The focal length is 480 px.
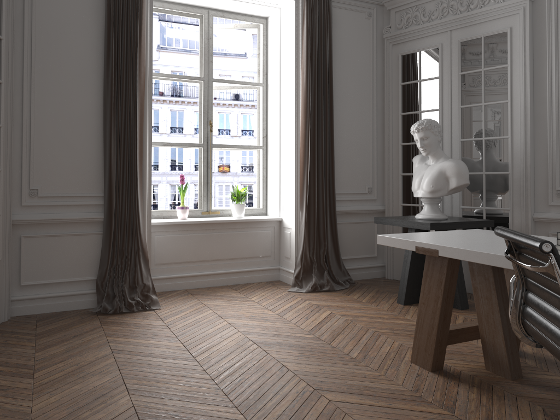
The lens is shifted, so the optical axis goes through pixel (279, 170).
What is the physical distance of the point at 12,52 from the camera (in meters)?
3.85

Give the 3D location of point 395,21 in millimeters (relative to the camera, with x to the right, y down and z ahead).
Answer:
(1295, -1676, 5412)

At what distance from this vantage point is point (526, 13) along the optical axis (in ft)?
14.3

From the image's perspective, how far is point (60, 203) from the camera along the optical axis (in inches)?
160

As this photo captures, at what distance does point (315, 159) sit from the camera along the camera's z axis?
4997mm

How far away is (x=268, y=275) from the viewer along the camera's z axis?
527cm

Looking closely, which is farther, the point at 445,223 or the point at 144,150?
the point at 144,150

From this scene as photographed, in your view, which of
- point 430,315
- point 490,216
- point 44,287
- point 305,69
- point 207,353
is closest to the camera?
point 430,315

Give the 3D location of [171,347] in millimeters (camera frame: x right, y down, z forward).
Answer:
(-711, 1158, 3168)

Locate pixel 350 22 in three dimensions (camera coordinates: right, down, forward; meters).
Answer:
(0.79, -1.66, 5.41)

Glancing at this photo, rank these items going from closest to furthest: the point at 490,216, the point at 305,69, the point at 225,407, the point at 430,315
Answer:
the point at 225,407
the point at 430,315
the point at 490,216
the point at 305,69

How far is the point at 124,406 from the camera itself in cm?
233

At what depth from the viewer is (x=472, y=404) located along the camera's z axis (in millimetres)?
2365

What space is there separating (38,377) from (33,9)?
290cm

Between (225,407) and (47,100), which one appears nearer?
(225,407)

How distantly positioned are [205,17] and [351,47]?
167 cm

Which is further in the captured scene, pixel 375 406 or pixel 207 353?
pixel 207 353

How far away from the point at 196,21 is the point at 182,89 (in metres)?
1.22

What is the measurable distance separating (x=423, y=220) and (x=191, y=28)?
222 inches

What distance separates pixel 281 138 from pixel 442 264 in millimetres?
2950

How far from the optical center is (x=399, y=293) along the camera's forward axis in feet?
14.2

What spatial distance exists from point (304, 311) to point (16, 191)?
257 centimetres

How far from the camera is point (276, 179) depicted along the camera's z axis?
214 inches
